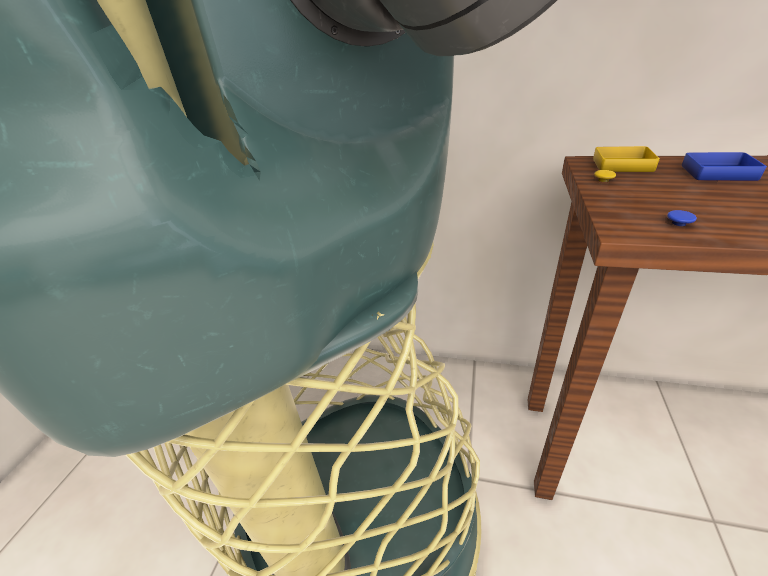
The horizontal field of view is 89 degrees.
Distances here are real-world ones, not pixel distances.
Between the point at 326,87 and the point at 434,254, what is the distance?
93.6 cm

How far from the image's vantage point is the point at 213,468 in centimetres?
42.2

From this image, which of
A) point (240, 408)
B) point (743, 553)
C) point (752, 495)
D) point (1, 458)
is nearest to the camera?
point (240, 408)

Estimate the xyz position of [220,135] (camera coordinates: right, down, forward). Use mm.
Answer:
(-139, -129, 329)

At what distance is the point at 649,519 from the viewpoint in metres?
0.981

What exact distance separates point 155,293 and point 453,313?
1.181 m

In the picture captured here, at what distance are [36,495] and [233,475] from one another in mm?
1206

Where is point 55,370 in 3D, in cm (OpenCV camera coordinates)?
(-18.3, 4.6, 21.6)

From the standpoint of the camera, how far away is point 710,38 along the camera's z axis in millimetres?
773

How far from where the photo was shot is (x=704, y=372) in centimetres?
125.1

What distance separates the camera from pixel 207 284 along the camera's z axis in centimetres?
23.5

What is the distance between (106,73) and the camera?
0.193 meters

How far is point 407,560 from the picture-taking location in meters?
0.598

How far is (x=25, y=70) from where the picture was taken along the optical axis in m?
0.181

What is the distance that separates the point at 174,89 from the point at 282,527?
52.6 cm

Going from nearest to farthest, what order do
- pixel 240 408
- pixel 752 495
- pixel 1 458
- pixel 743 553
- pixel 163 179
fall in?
pixel 163 179
pixel 240 408
pixel 743 553
pixel 752 495
pixel 1 458

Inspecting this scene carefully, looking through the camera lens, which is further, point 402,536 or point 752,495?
point 752,495

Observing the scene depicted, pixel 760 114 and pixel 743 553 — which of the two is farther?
pixel 743 553

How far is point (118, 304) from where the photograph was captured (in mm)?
214

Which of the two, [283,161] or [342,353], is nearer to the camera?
[283,161]

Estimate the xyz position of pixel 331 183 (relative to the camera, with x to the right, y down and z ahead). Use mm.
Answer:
(-42, -84, 311)

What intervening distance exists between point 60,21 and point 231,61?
0.102 metres

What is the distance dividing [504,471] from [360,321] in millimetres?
964
